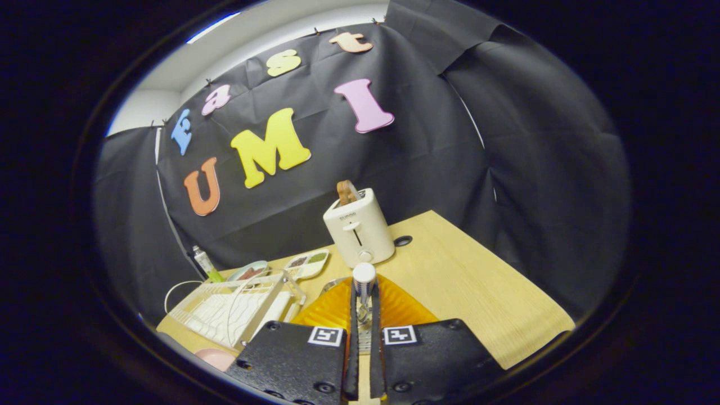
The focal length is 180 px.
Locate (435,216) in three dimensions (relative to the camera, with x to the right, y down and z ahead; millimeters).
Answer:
(207, 34, 505)

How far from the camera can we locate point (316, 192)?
68.8 cm

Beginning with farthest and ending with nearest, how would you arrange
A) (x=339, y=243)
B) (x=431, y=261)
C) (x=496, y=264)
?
1. (x=339, y=243)
2. (x=431, y=261)
3. (x=496, y=264)

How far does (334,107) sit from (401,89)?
31.1 cm

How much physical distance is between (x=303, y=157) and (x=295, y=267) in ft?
1.559

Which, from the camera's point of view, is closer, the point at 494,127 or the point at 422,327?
the point at 422,327

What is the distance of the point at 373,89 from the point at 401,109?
0.166 meters

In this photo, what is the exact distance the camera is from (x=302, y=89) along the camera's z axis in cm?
62.3

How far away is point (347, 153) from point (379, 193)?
0.218m

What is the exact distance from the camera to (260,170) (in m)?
0.675

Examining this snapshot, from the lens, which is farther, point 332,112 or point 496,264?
point 332,112

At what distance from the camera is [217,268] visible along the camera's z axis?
72.3 cm

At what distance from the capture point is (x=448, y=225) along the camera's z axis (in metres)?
0.418

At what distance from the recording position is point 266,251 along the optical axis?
0.717 metres

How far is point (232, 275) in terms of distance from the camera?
0.510 meters

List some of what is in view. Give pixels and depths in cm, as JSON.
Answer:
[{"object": "spoon", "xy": [364, 281], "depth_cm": 10.2}]

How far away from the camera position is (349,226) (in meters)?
0.349

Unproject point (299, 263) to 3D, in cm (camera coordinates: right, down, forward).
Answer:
(-20.5, 20.3, 51.5)
